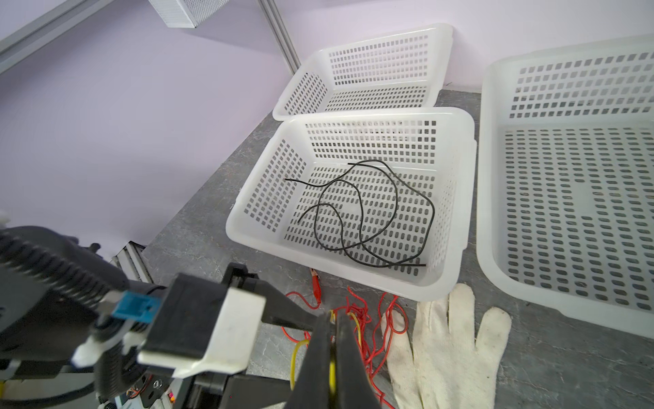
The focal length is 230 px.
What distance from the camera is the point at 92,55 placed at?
471 mm

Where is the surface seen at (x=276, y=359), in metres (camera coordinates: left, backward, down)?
(0.018, -0.076, 0.051)

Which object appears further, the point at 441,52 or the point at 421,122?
the point at 441,52

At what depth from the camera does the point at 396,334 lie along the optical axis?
306mm

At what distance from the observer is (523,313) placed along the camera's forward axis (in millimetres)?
277

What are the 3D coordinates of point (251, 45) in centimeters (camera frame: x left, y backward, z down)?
(24.0, -70.0, -43.1)

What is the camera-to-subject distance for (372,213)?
1.355 ft

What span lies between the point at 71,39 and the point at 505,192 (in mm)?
826

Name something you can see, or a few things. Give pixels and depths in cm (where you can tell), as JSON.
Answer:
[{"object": "black cable", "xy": [357, 212]}, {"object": "red clip", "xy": [315, 279], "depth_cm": 38.3}, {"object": "yellow cable", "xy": [332, 376]}]

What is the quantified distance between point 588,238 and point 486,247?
0.583ft

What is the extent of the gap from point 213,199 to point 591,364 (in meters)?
0.708

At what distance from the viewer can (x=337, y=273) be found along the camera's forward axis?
27.5 cm

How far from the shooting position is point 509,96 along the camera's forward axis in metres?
0.382

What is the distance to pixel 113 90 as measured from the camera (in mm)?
509

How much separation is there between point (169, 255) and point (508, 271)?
67.1 cm

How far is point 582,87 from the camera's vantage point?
0.342 metres

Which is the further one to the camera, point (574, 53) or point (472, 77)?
point (472, 77)

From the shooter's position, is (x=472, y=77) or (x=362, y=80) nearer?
(x=472, y=77)
